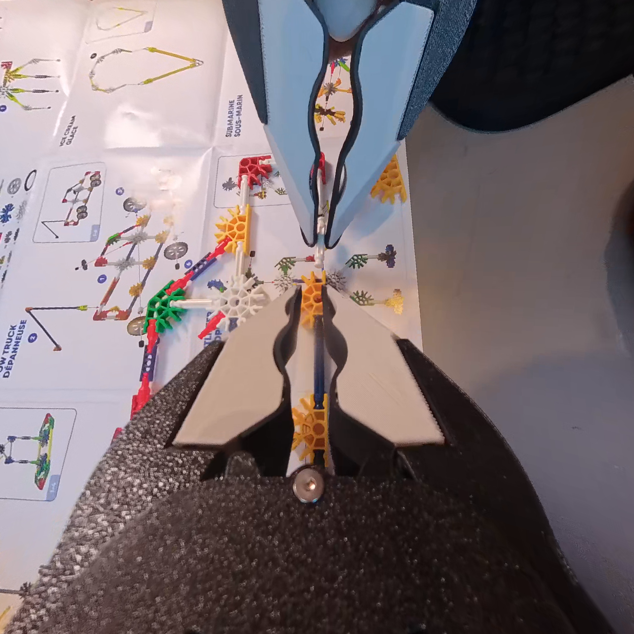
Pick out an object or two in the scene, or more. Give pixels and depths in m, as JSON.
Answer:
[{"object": "white round connector", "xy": [236, 301], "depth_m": 0.176}, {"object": "loose orange connector", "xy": [391, 182], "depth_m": 0.179}, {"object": "white instruction sheet", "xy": [144, 144], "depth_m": 0.214}, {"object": "green connector", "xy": [164, 308], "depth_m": 0.171}, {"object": "dark blue rod", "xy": [319, 363], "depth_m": 0.156}]

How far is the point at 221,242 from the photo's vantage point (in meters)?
0.18

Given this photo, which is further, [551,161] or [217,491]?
[551,161]

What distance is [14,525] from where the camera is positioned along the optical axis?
0.15 m

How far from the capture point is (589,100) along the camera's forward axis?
18.3cm

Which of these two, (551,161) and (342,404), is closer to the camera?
(342,404)

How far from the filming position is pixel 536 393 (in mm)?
145

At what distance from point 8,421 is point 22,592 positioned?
0.10 meters

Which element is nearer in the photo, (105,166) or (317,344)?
(317,344)

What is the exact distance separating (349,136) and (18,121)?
1.012 ft

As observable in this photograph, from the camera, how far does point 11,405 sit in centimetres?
17.3

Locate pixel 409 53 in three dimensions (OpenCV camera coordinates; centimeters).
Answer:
(3.6, -10.3, 10.4)

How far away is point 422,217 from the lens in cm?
17.6

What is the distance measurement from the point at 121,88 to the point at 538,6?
0.32 metres

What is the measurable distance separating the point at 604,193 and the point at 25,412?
15.45 inches

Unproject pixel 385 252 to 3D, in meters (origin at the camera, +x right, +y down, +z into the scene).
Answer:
(0.045, -0.042, 0.174)

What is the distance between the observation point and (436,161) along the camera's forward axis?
0.606ft

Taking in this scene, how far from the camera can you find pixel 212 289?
0.17 metres
